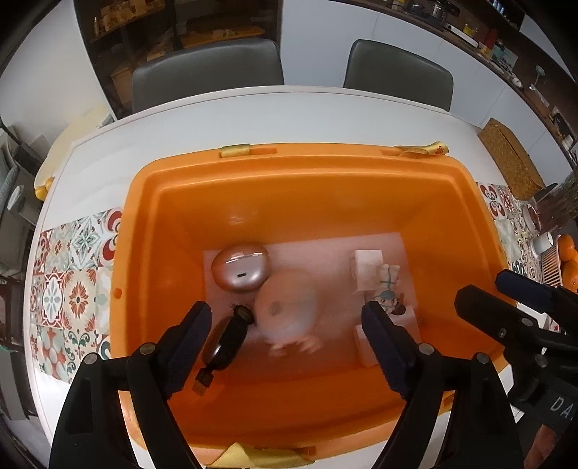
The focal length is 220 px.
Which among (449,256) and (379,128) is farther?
(379,128)

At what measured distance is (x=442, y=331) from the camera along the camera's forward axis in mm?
189

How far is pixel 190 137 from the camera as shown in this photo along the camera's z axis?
0.343 meters

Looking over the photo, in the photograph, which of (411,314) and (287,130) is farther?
(287,130)

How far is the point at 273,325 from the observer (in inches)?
7.81

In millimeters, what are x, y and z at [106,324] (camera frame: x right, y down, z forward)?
(-245, 108, 214)

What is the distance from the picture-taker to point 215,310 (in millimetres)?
227

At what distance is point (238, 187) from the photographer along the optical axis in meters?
0.155

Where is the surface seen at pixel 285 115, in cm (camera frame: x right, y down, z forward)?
(-0.2, -24.8, 37.4)

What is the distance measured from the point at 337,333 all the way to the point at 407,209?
15.5cm

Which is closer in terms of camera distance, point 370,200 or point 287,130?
point 370,200

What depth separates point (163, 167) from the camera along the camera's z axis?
0.438 ft

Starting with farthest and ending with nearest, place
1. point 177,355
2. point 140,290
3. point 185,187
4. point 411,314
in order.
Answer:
1. point 411,314
2. point 185,187
3. point 140,290
4. point 177,355

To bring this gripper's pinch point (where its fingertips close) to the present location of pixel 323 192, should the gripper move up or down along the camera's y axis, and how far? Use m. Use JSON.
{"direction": "up", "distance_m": 0.077}

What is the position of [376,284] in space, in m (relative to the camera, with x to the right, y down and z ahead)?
(0.094, 0.041, 0.218)

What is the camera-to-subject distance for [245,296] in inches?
9.18

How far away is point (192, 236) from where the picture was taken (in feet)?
0.670

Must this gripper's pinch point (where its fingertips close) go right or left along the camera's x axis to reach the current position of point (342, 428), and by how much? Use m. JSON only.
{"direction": "right", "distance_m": 0.032}

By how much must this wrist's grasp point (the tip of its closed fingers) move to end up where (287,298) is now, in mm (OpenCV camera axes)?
(1, 16, 75)

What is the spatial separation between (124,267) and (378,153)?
189 mm

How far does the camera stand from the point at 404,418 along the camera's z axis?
4.2cm

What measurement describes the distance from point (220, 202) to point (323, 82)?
0.498m

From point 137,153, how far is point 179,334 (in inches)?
15.97

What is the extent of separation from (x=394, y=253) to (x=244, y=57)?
0.505 metres

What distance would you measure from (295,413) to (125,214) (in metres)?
0.178

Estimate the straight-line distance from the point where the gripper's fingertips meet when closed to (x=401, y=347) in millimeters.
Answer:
74

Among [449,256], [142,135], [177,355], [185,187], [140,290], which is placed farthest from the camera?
[142,135]
